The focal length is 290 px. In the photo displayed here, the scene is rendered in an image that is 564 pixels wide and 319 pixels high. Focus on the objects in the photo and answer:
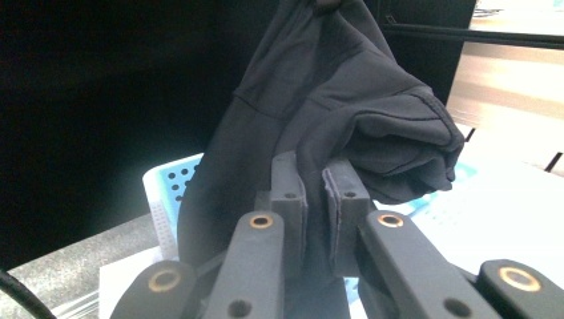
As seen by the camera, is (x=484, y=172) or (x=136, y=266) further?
(x=484, y=172)

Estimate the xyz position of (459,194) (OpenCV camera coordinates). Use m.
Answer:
(0.230, 0.046, 0.371)

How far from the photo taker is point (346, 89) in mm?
159

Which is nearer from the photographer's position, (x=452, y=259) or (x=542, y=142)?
(x=452, y=259)

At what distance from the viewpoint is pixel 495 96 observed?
128.4 centimetres

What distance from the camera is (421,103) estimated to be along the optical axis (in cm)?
13.4

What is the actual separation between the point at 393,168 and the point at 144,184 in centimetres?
25.6

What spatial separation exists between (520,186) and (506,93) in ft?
3.740

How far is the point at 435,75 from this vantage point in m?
1.113

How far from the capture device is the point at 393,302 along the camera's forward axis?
57 millimetres

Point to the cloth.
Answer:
(319, 105)

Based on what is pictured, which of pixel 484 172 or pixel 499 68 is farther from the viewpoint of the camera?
pixel 499 68

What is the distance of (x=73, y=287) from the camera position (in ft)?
3.413

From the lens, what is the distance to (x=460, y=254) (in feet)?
0.961

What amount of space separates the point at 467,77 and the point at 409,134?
5.009ft

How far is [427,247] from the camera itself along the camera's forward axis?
0.061m

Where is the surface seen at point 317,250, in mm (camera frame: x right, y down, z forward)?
(12, 30, 94)

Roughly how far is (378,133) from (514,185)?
37.4 centimetres
